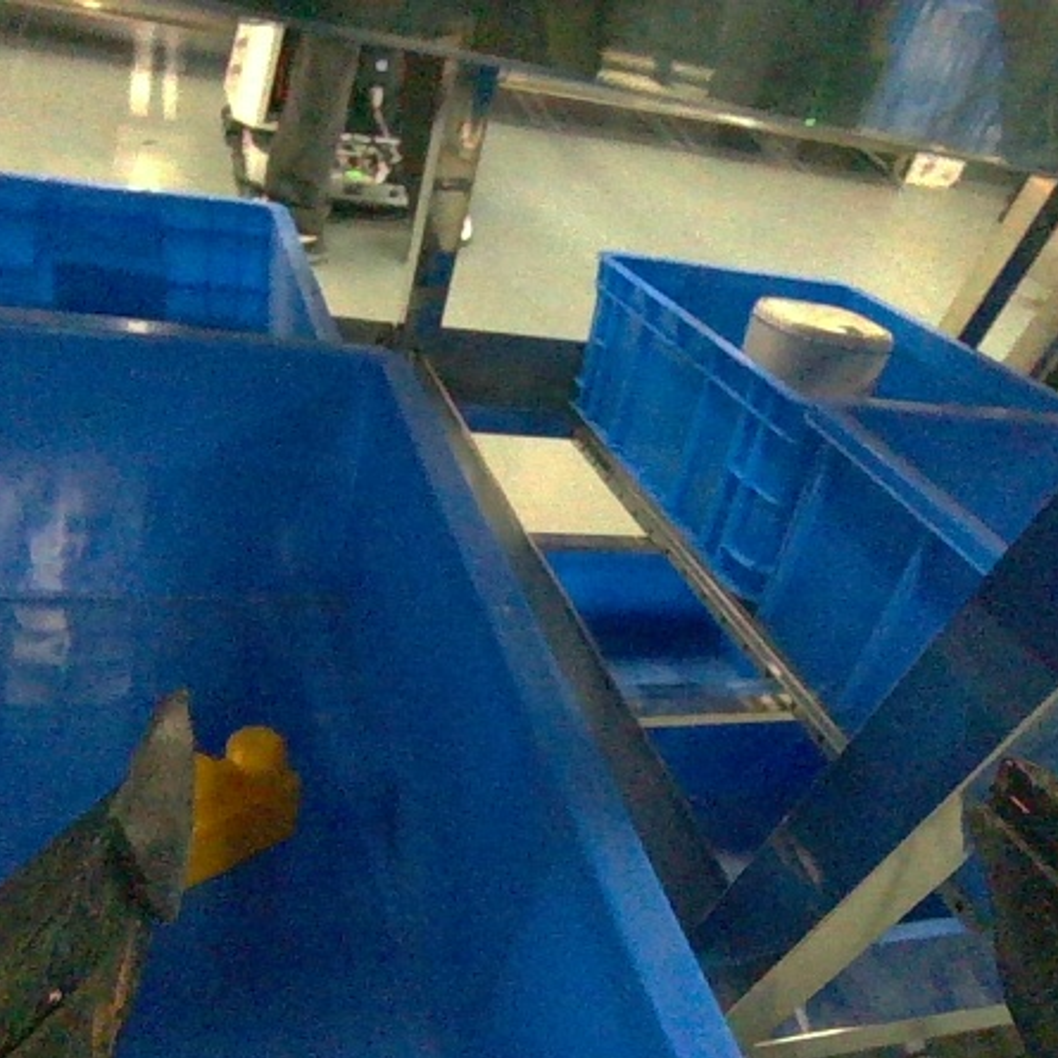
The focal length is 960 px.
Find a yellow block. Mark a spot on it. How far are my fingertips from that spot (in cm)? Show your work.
Where the fingertips would meet: pixel (572, 809), depth ≈ 10.0 cm
Yellow block: pixel (238, 802), depth ≈ 42.2 cm
Forward = object depth - fingertip depth = 42.2 - 10.0 = 32.2 cm
Right of the fingertips ≈ -11.9 cm
Down from the fingertips ≈ 7.0 cm
Distance = √(forward² + right² + down²) = √(32.2² + (-11.9)² + 7.0²) = 35.0 cm
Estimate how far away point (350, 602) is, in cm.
56.7
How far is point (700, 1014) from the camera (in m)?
0.234
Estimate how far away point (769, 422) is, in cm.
70.0
